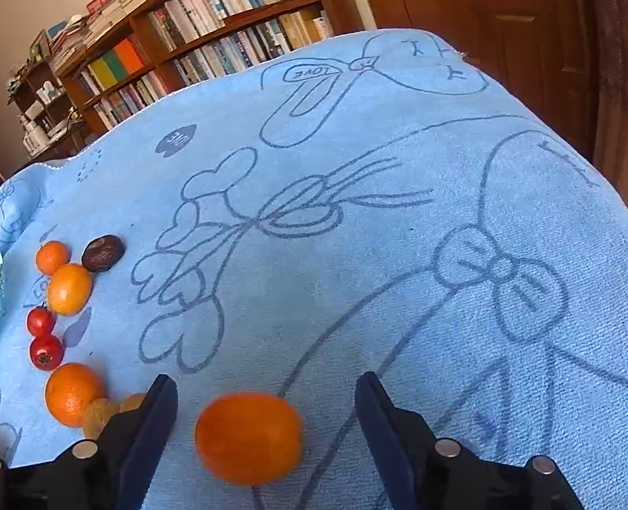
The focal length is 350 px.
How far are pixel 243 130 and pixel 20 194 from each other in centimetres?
42.0

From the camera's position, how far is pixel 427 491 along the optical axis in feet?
0.205

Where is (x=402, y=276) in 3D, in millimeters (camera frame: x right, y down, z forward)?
(44, 10, 168)

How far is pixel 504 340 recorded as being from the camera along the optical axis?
12.8 cm

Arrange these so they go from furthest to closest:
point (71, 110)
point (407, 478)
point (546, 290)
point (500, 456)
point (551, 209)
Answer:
1. point (71, 110)
2. point (551, 209)
3. point (546, 290)
4. point (500, 456)
5. point (407, 478)

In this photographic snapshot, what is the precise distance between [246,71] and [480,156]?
1.311ft

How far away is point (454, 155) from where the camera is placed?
22.2 centimetres

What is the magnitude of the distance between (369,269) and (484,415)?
9.2 centimetres

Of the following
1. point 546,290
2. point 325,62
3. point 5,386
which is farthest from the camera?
point 325,62

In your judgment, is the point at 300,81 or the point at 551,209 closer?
the point at 551,209

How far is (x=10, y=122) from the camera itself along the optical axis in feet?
8.292

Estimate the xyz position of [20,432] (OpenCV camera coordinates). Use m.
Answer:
(-0.208, 0.125, 0.160)

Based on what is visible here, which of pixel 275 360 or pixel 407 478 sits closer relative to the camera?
pixel 407 478

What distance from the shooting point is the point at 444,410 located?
11.7 cm

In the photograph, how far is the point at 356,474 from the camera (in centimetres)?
11.0

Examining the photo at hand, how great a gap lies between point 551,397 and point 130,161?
0.504 m

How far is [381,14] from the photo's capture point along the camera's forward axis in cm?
102.9

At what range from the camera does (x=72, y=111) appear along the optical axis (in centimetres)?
193.7

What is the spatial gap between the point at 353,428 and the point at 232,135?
314 millimetres

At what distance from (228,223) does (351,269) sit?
0.340 feet

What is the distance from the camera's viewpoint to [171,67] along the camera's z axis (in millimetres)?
1304

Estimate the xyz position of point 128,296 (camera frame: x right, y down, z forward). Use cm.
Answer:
(-13.3, 2.8, 22.5)

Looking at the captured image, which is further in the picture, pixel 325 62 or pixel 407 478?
pixel 325 62
